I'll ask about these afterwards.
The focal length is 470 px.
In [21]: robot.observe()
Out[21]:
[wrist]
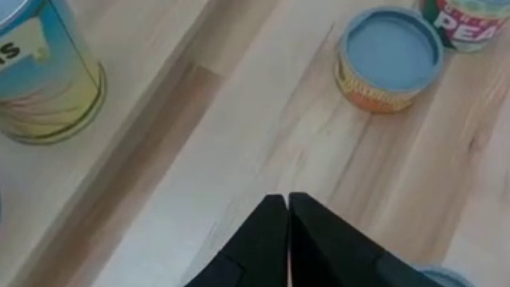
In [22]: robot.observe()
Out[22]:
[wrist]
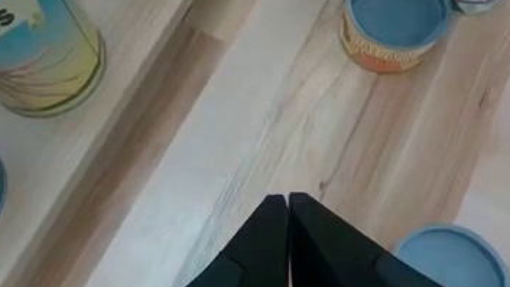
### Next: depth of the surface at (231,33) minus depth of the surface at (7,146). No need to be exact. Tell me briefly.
Just about 77mm.

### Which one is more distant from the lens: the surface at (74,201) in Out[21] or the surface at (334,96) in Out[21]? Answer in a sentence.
The farther one is the surface at (334,96) in Out[21].

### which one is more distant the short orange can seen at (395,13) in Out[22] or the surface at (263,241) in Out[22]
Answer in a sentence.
The more distant is the short orange can seen at (395,13) in Out[22].

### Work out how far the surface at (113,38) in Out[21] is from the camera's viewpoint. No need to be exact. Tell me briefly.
Estimated at 282mm.

